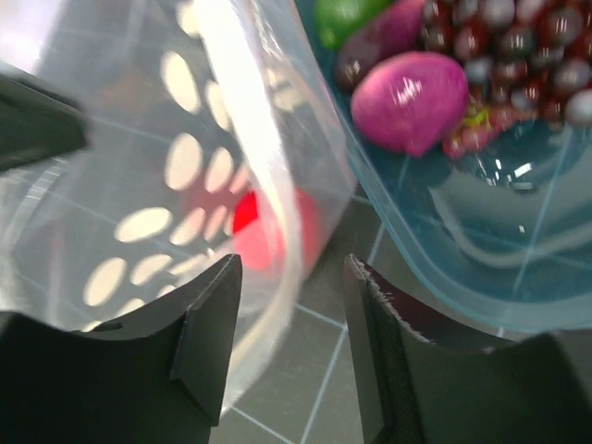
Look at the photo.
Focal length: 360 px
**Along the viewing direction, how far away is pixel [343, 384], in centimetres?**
approx. 29.7 centimetres

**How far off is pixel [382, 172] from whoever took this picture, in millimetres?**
approx. 317 millimetres

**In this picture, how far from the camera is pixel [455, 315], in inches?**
approx. 11.0 inches

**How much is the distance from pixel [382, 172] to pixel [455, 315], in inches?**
approx. 5.2 inches

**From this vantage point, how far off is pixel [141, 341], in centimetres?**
approx. 5.9 centimetres

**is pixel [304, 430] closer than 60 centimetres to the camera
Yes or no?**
yes

